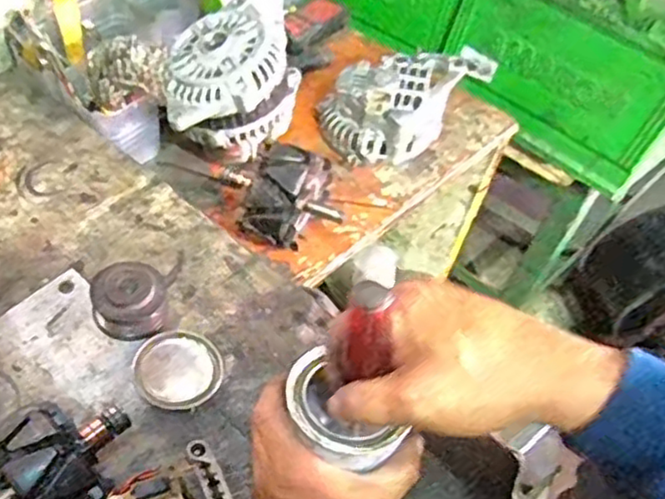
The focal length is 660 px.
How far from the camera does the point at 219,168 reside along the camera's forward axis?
831 millimetres

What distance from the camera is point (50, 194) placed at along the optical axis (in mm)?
679

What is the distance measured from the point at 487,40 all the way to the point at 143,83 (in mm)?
499

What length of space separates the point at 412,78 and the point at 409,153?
88 millimetres

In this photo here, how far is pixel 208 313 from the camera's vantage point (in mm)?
605

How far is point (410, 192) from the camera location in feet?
2.74

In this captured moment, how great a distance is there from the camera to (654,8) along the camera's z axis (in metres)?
0.88

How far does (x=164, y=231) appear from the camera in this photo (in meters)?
0.66

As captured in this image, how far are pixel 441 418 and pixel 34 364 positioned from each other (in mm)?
365

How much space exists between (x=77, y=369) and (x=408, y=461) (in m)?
0.29

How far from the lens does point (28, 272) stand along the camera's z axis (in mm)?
603

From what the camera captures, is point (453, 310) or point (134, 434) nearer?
point (453, 310)

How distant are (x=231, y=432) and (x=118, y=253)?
8.93 inches

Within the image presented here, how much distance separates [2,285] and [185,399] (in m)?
0.22

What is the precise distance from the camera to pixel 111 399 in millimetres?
533

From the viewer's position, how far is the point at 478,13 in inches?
39.54

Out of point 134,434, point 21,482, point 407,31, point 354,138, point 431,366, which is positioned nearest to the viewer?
point 431,366

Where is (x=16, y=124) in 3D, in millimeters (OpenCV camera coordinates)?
(-366, -145, 743)

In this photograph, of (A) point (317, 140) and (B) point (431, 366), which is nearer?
(B) point (431, 366)

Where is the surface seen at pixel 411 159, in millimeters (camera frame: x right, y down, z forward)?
(84, -99, 880)

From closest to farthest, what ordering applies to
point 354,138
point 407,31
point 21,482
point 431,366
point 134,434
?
point 431,366 → point 21,482 → point 134,434 → point 354,138 → point 407,31

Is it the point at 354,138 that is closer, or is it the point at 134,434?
the point at 134,434

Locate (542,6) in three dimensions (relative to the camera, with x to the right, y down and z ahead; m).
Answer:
(0.233, -0.277, 0.944)
